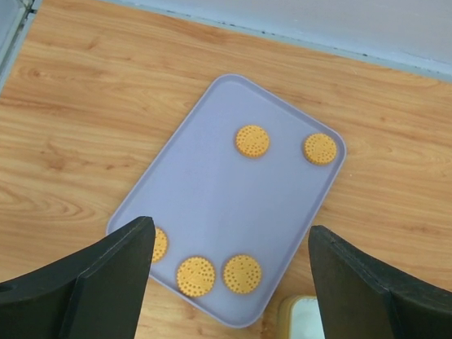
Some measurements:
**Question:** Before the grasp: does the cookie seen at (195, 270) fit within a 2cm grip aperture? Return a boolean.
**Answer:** False

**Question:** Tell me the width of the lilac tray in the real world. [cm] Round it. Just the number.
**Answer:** 22

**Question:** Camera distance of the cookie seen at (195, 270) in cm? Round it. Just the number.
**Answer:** 43

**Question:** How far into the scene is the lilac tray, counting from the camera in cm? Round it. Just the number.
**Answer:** 47

